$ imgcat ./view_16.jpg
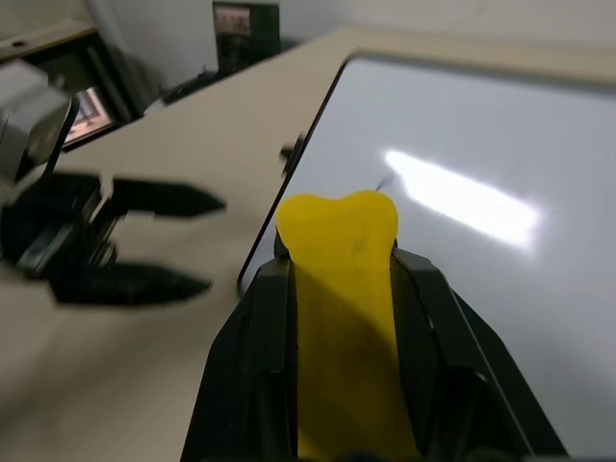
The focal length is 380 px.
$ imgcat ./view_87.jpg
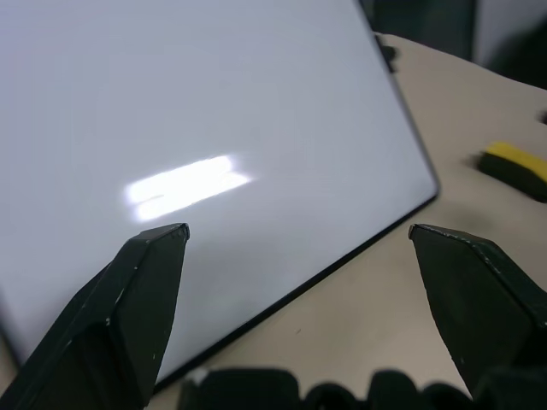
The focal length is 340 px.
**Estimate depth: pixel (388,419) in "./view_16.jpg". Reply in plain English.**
Somewhere near 78mm.

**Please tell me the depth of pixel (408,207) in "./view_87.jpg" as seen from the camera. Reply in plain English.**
I'd say 265mm.

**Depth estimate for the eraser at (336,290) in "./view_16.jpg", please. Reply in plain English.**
Looks like 91mm.

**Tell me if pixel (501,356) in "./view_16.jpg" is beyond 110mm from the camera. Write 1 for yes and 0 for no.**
0

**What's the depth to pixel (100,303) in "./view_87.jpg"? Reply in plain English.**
Roughly 60mm from the viewpoint.

